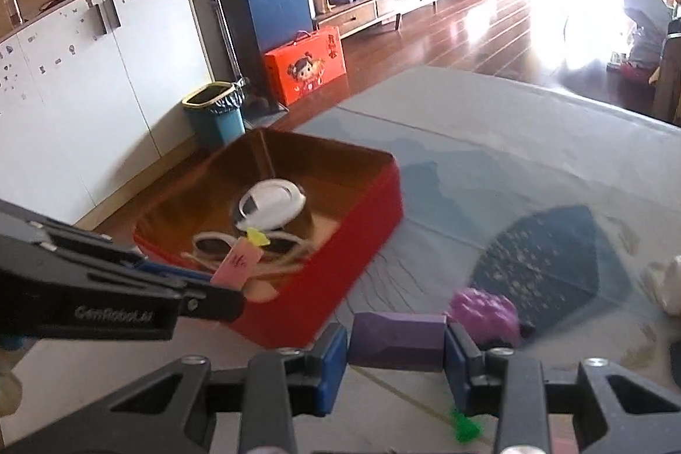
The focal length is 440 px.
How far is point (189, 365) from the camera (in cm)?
8.6
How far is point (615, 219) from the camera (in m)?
0.370
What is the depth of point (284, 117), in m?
2.139
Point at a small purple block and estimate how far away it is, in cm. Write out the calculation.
Pixel: (384, 340)
Endpoints: (396, 369), (398, 313)
Apparent size = sqrt((398 - 396)^2 + (369 - 313)^2) = 56 px
Actual size: about 1.9 cm
Depth = focal length * actual size / apparent size = 440 * 1.9 / 56 = 14.9 cm
